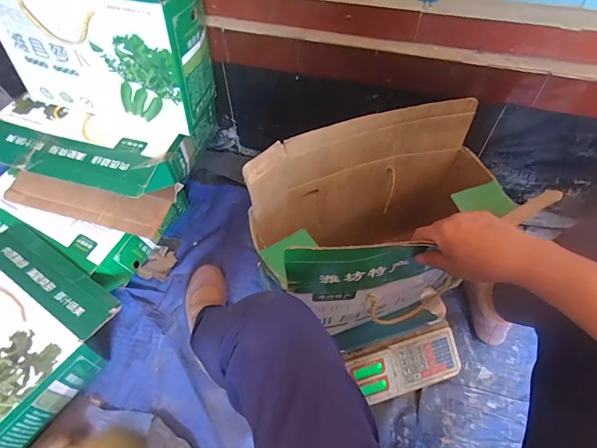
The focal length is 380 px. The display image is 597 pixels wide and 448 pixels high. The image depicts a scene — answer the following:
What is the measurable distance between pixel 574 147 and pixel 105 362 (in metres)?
1.028

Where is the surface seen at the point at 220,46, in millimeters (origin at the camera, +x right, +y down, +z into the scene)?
(-152, -345, 741)

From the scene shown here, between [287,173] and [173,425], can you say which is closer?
[287,173]

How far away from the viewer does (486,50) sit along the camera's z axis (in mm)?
666

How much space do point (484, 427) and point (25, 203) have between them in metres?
0.991

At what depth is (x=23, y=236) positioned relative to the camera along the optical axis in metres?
0.783

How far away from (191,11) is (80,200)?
446 mm

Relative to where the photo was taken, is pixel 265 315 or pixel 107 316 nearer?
pixel 265 315

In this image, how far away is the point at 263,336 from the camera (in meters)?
0.361

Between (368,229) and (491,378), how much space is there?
1.263 feet

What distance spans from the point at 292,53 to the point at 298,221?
0.327 meters

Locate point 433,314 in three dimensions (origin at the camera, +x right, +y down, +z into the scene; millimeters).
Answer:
(252, 170, 714)

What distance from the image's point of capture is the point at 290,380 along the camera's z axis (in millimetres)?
345

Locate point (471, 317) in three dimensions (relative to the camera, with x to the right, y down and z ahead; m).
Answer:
(0.359, 0.194, 0.789)

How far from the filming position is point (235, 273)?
0.869 metres

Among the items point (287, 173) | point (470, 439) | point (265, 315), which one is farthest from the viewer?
point (470, 439)

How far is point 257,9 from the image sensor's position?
2.232ft

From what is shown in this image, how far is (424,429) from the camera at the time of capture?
69.4 centimetres

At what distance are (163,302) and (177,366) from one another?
0.476 feet

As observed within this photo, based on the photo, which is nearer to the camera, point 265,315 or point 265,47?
point 265,315

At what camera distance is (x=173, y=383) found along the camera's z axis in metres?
0.741

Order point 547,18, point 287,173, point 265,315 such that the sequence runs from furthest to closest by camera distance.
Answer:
point 547,18, point 287,173, point 265,315

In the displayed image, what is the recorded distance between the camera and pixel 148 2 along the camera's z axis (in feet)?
1.752
